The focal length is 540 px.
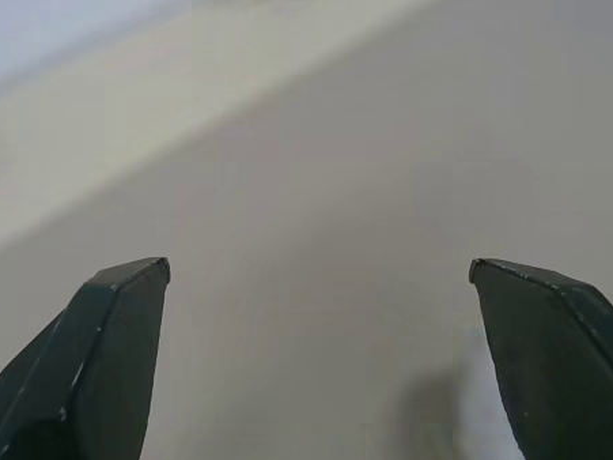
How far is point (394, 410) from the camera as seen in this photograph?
0.664 ft

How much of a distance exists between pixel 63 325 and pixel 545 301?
67mm

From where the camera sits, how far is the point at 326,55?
42.7 cm

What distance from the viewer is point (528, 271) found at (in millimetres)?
91

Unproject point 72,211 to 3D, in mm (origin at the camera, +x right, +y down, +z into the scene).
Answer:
(-150, -12, 335)

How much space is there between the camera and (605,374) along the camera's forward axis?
65 mm

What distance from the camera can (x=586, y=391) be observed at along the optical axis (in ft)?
0.224

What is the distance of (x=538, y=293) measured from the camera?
0.081 meters

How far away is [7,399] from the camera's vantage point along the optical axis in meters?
0.059

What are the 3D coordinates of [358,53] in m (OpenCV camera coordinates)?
(0.040, -0.137, 0.419)

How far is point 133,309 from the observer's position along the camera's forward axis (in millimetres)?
78

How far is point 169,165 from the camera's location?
352mm

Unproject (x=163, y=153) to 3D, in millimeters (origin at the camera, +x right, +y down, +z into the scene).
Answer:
(-98, -53, 364)
